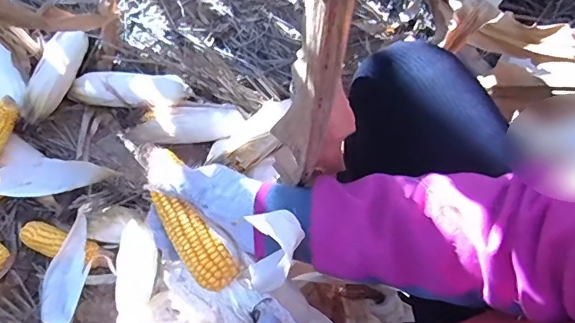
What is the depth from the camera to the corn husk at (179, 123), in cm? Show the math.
Opposite edges: (134, 126), (245, 120)
Real span parallel to the image plane ~ 20.1 cm
Span in the image = sqrt((245 - 134)**2 + (126 - 120)**2) = 111 px
Focal length ~ 470 px
Depth = focal length * real span / span in the image = 470 * 20.1 / 111 = 85.1 cm
